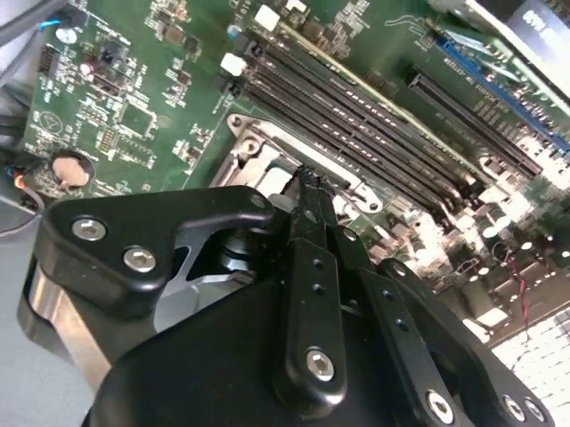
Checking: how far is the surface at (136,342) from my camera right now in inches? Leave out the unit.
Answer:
2.6
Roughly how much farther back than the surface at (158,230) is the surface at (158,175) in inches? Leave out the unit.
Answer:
5.0
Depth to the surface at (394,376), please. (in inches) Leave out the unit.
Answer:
2.7
